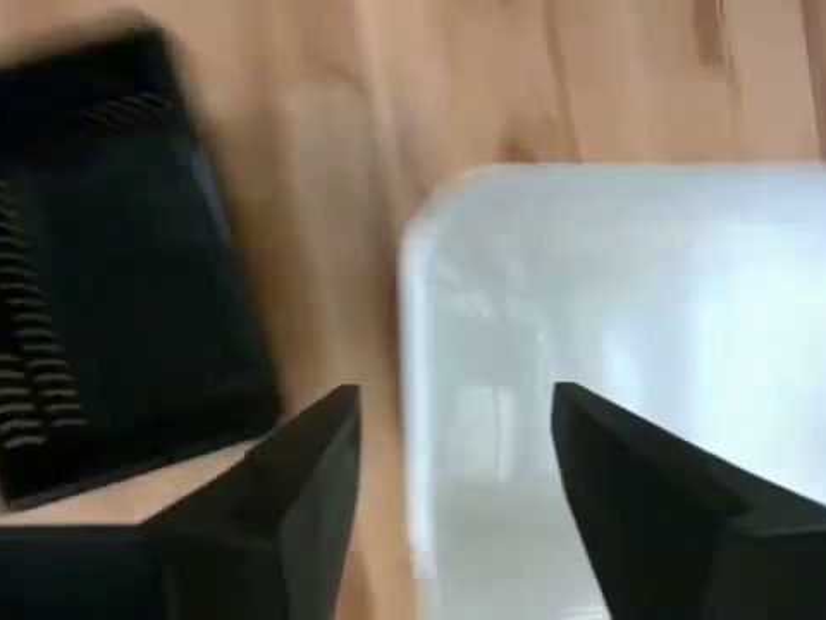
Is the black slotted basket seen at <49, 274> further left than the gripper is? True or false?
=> True.
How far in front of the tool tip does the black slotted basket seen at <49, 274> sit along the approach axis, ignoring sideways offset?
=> Approx. 0.148 m.
